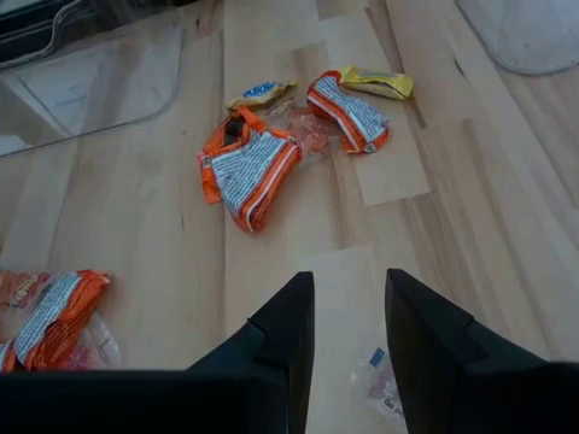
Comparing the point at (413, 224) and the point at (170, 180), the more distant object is the point at (170, 180).
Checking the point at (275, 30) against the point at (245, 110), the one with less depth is the point at (245, 110).
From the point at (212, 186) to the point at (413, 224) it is 13.6 centimetres.
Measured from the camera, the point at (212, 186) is 27.3 centimetres away.
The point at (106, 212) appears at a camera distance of 29.9 centimetres.
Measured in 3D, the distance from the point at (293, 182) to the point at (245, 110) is 7.6 centimetres.
